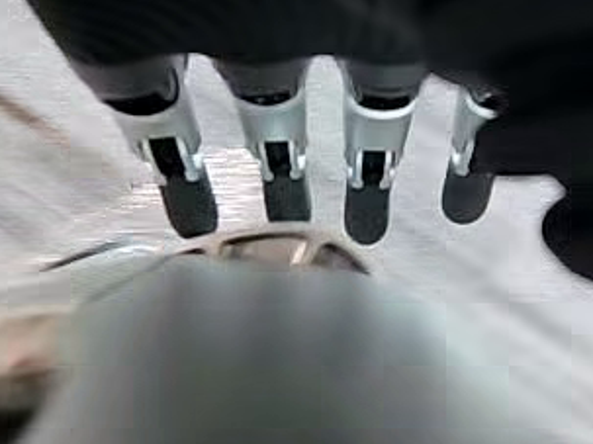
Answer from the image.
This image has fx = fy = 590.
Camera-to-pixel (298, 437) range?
About 149 mm
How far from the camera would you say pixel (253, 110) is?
About 149 mm
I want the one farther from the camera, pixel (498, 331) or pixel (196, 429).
Pixel (498, 331)
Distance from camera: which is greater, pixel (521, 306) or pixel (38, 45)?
Pixel (38, 45)
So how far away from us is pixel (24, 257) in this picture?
About 574 mm
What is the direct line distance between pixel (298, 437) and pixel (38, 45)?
About 585 mm
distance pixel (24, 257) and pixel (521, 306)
About 467 mm
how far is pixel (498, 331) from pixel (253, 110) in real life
About 451 mm
